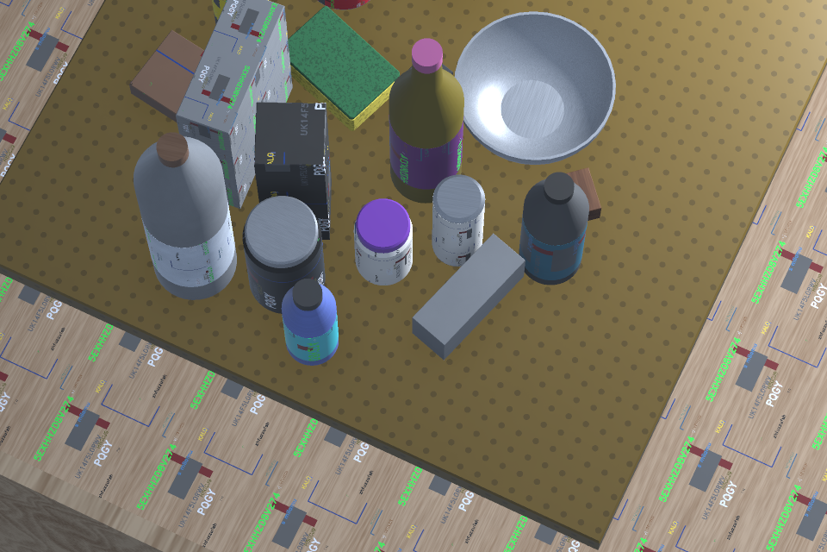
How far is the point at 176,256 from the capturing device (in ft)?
9.450

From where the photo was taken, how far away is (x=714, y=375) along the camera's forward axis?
12.606 ft

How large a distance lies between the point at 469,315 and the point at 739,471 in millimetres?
958

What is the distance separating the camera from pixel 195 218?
2.789 meters

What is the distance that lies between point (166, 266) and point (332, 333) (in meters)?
0.183

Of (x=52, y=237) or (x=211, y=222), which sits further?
(x=52, y=237)

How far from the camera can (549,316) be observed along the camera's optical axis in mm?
2994

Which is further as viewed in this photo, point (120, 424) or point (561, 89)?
point (120, 424)

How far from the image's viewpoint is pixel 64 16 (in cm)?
402.4

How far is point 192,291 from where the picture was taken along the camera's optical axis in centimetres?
297.7

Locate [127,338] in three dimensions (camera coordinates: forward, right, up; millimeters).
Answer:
(3860, -387, -84)

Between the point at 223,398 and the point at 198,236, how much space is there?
101.7cm

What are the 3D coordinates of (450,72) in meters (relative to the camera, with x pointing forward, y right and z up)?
(3.049, 0.040, 0.217)

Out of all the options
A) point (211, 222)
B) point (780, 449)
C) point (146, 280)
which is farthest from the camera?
point (780, 449)

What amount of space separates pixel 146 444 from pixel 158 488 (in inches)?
2.49

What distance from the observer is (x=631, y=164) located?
3.053 meters

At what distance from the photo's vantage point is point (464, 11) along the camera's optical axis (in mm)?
3115
